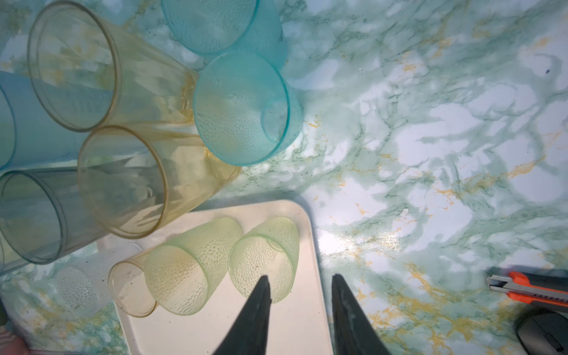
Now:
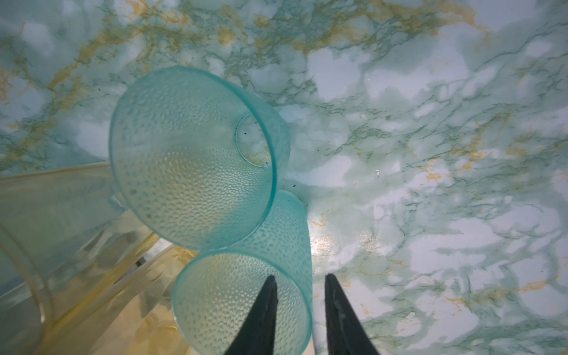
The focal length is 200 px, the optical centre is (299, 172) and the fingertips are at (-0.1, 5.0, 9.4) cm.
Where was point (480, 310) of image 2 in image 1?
[472, 201]
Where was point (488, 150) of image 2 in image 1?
[454, 36]
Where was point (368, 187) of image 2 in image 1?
[354, 85]
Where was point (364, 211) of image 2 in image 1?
[352, 109]
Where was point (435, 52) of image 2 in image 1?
out of view
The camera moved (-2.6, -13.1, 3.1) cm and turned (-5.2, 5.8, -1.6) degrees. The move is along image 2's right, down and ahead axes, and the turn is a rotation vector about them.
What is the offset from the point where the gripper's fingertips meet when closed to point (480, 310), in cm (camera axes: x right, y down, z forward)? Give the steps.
Match in image 1: (472, 201)
Lens distortion: small
Without the rotation = (472, 201) rotated by (5.2, -5.8, 1.6) degrees = (437, 185)
Shift in y = 185 - 310 = -125 px
Pixels from centre = 185 - 172 = 13 px
Depth = (focal length * move down - pixels from centre * move ahead) / shift = (200 * (-13.1) - 13 * 3.1) / (-125) = (-2620 - 40.3) / (-125) = -2660.3 / (-125) = 21.3 cm
Right of the camera ~ 19.3 cm
Down from the camera ~ 14.0 cm
Offset = (right, down, depth) - fingertips = (19.3, 14.0, 21.3) - (-0.1, 5.0, 9.4) = (19.4, 9.0, 11.9) cm
Is that point where the fingertips would close? no
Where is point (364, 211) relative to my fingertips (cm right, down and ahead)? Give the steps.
Match in image 1: (352, 109)
Lens distortion: small
Without the rotation = (352, 109) rotated by (5.2, -5.8, 1.6) degrees = (334, 91)
Shift in y = 91 - 211 = -120 px
Pixels from centre = 91 - 172 = -81 px
Depth = (focal length * move down - pixels from centre * move ahead) / shift = (200 * (-13.1) - (-81) * 3.1) / (-120) = (-2620 - (-251.1)) / (-120) = -2368.9 / (-120) = 19.7 cm
Right of the camera ~ 6.5 cm
Down from the camera ~ 3.7 cm
Offset = (right, down, depth) - fingertips = (6.5, 3.7, 19.7) - (-0.1, 5.0, 9.4) = (6.6, -1.3, 10.3) cm
Is that point where the fingertips would close? no
